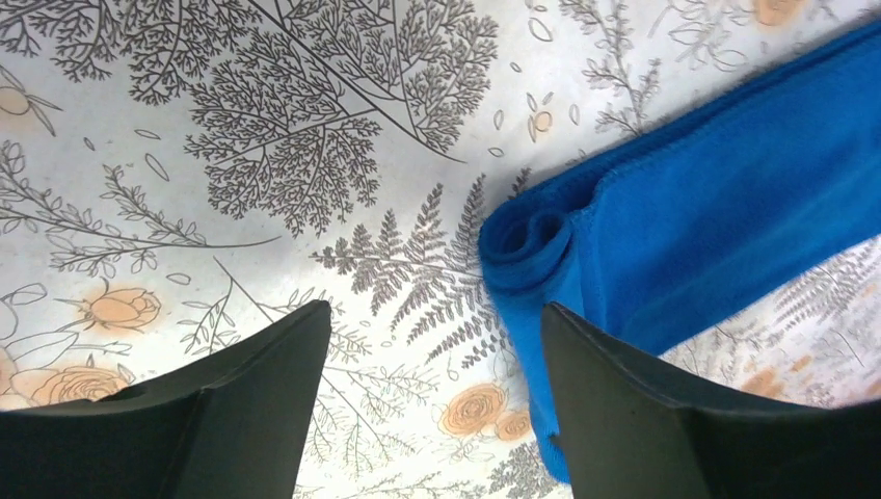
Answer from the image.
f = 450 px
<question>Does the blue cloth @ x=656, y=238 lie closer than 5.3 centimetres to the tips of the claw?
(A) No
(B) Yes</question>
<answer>A</answer>
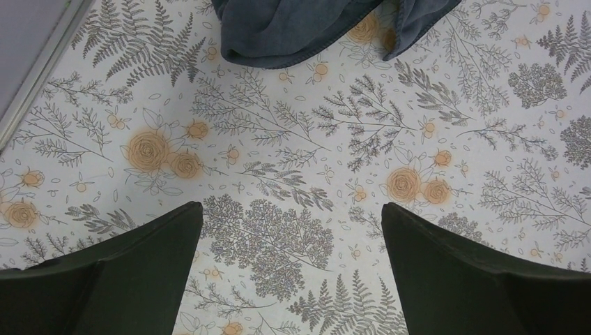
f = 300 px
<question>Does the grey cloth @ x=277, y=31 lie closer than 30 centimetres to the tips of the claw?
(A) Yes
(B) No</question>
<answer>A</answer>
